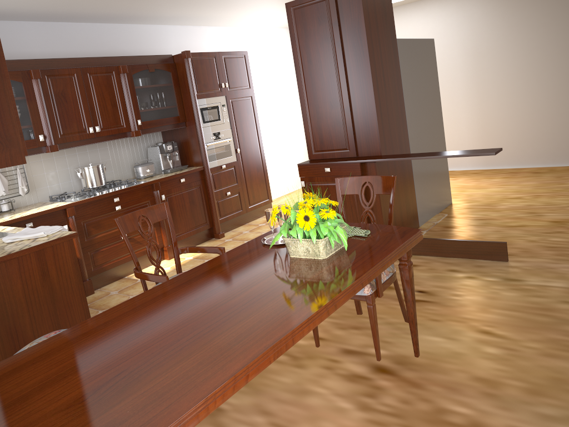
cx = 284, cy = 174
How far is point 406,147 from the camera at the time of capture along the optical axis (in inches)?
176

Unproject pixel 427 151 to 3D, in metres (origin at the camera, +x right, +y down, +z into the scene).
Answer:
(1.41, -0.22, 4.85)

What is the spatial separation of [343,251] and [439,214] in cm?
331

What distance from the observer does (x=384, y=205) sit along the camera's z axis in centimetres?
408

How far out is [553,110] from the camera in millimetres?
6226

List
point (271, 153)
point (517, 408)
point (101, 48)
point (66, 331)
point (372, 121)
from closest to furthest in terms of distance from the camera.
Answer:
point (66, 331) → point (517, 408) → point (372, 121) → point (101, 48) → point (271, 153)

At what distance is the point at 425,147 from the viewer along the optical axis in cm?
482

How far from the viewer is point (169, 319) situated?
5.07 feet

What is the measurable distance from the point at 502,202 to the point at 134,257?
13.1 feet

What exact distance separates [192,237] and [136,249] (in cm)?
71

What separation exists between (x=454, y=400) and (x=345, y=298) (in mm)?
969

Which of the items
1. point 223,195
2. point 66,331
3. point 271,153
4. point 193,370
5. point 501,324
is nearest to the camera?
point 193,370

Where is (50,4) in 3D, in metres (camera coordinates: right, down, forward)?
(-1.92, -1.39, 4.03)

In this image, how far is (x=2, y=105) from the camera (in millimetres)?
2590

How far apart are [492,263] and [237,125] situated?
10.7 feet

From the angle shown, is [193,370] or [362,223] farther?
[362,223]

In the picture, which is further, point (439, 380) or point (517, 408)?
point (439, 380)

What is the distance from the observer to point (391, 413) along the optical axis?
6.88 ft

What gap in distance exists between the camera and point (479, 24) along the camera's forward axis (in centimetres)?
653

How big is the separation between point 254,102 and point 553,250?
12.0 feet

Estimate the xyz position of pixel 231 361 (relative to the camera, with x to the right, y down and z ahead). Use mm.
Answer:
(-131, 467, 1228)

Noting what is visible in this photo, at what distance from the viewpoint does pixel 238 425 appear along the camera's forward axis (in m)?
2.18

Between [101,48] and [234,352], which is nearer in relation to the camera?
[234,352]
